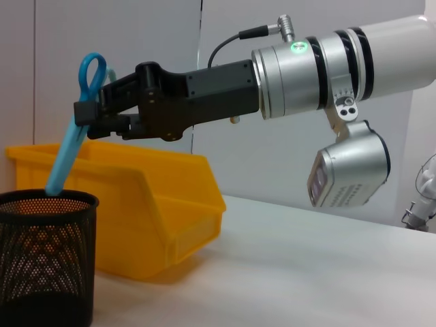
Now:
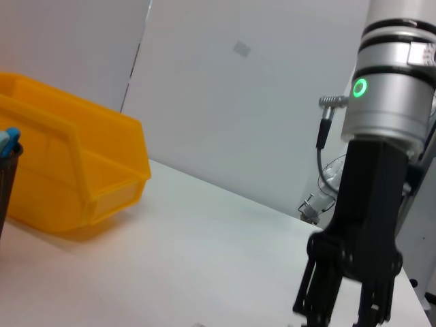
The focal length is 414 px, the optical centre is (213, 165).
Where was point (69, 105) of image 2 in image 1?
[138, 157]
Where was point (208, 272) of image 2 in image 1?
[305, 296]
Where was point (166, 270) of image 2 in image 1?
[259, 300]
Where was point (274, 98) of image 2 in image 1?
hidden
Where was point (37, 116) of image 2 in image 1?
[108, 170]
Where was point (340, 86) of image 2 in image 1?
hidden
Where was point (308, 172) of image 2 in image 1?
[396, 174]
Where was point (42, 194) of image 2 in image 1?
[126, 243]
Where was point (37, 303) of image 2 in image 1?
out of view
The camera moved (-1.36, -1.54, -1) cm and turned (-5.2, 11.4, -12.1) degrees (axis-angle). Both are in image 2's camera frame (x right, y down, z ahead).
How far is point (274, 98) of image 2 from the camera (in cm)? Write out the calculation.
Match in image 1: hidden, so can't triangulate
Estimated depth: about 78.6 cm
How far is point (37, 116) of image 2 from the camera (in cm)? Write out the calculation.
Match in image 1: (108, 170)
Lens distortion: small
Without the rotation = (108, 170) rotated by (5.2, -11.4, 12.1) degrees = (20, 98)
Shift in y = 98 - 116 = -18 px
Pixels from centre = 98 - 165 = -67 px
Depth = (focal length * move down - pixels from centre * move ahead) / shift = (414 * (-1.54) - (-67) * (-1)) / (-18) = (-637.56 - 67) / (-18) = -704.56 / (-18) = 39.1 cm
